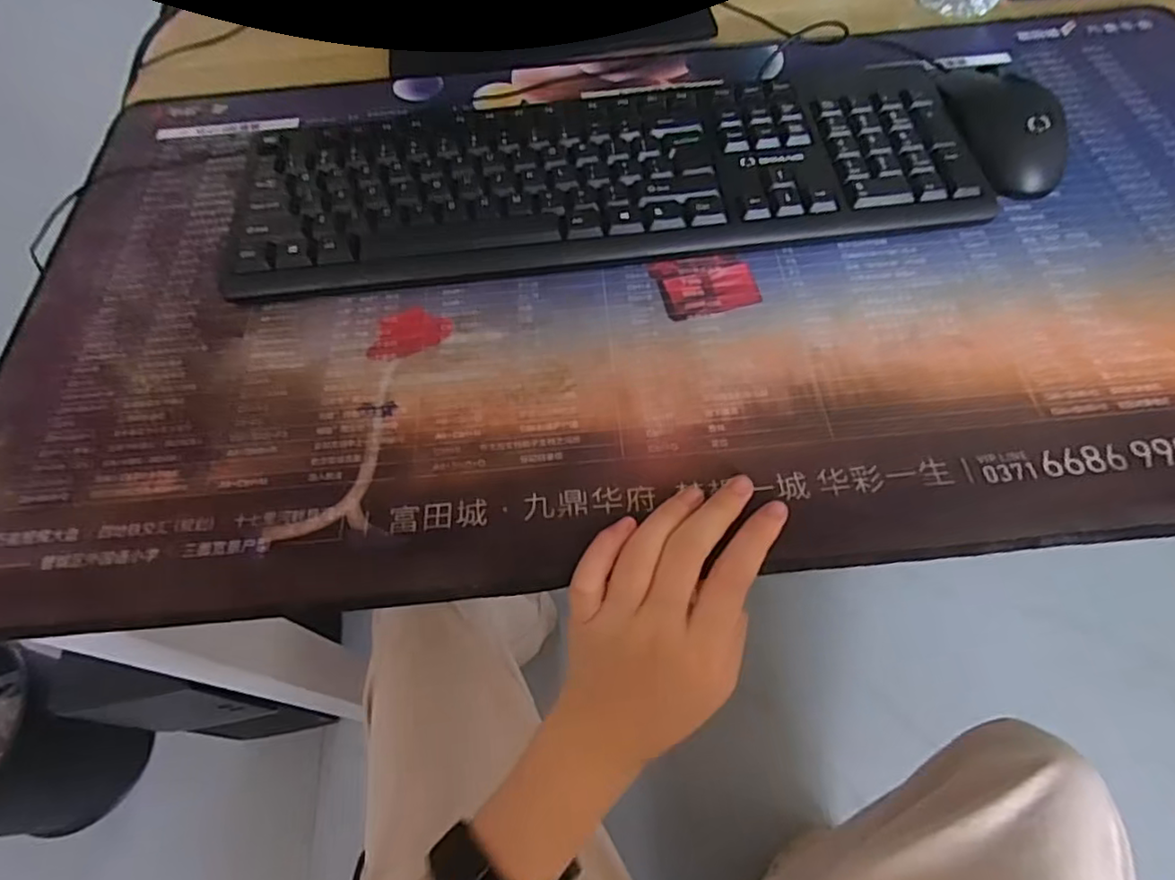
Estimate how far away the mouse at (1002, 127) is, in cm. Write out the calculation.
Edge pixels: (969, 70), (1044, 196)
True size ≈ 9.0 cm
Apparent size = √((1044 - 969)² + (196 - 70)²) = 147 px
Focal length ≈ 640 px
Distance from the camera = focal length · true size / apparent size = 640 · 9.0 / 147 = 39.2 cm
